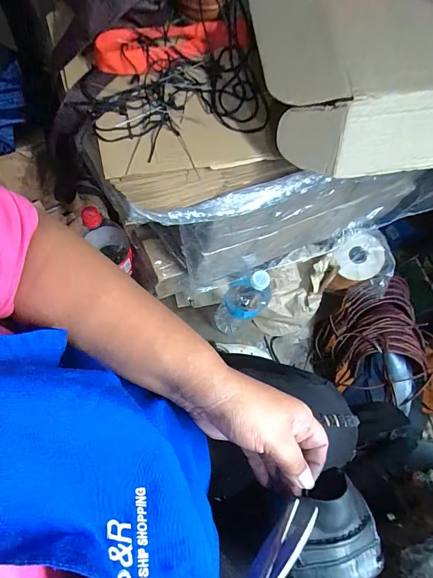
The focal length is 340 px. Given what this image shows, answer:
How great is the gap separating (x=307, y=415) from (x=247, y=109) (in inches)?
13.86

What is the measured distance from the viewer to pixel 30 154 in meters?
0.48

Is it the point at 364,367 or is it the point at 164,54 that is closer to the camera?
the point at 164,54

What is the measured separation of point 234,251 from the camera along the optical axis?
0.57 metres

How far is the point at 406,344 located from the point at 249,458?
0.58m

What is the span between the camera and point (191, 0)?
426mm

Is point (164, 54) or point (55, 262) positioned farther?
point (164, 54)

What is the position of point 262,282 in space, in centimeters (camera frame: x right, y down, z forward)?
(7.1, -0.2, 61.7)

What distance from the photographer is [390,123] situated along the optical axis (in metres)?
0.39

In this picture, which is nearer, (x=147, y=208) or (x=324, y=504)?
(x=324, y=504)

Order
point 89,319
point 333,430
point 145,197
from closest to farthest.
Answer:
point 89,319, point 333,430, point 145,197

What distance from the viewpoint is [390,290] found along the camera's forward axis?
825mm

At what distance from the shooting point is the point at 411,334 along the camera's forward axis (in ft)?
2.54

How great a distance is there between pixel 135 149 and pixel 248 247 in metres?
0.25

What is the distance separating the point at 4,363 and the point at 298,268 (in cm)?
66.0

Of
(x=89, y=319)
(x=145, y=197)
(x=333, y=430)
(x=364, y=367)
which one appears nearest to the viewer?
(x=89, y=319)

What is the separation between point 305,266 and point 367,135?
377 millimetres

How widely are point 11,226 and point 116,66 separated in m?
0.28

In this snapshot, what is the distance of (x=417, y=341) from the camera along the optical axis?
0.77 metres

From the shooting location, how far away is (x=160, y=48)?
0.44m

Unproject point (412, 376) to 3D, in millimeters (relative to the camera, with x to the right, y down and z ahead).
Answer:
(409, 201, 788)

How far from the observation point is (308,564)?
259 mm

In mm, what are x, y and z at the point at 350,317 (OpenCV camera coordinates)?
(283, 76, 807)
